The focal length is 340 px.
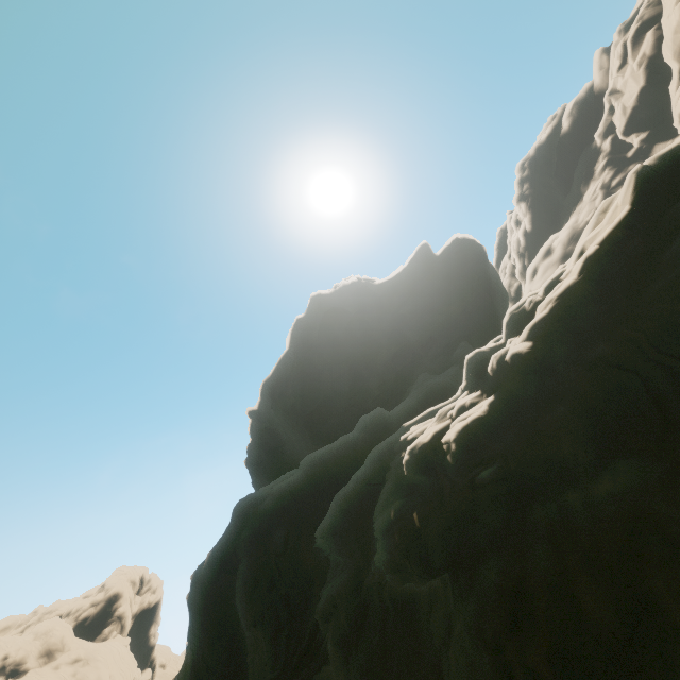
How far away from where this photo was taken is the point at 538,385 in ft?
39.3

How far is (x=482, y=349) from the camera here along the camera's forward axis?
1521cm

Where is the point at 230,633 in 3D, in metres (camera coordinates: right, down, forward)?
(-7.32, 19.55, 22.62)

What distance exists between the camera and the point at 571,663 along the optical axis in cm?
796

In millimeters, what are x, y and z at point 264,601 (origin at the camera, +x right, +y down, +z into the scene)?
(-4479, 15442, 20047)

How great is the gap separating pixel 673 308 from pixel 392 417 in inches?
780

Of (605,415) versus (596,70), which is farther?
(596,70)

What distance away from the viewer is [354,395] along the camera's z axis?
39.7 m

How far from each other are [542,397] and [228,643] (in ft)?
83.5

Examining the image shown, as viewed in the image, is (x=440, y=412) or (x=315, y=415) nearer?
(x=440, y=412)

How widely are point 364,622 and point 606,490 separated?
1199 centimetres

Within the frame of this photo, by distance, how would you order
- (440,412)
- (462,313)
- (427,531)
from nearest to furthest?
(427,531), (440,412), (462,313)

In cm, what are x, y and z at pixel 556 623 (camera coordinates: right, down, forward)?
(534, 699, 840)

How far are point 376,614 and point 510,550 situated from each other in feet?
27.0

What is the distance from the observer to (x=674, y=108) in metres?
43.3

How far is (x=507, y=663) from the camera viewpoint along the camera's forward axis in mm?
8781

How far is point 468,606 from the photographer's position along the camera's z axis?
32.2 feet

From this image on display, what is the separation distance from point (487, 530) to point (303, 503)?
49.4 ft

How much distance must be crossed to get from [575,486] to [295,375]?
34216 millimetres

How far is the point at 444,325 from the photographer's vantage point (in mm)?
43094

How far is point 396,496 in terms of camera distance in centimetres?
1395

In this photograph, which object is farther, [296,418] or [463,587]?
[296,418]

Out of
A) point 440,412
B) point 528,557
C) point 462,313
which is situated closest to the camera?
point 528,557
